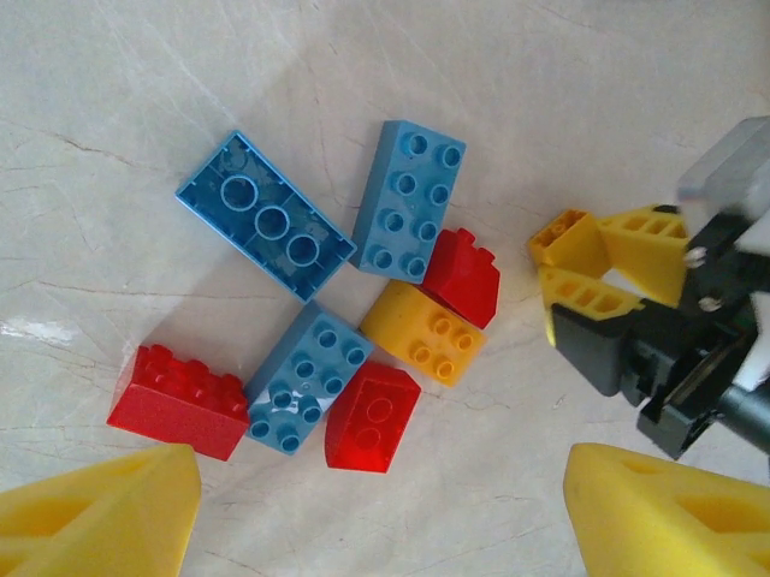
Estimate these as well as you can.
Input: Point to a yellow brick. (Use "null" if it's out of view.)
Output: (424, 331)
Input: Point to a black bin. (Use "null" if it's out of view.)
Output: null
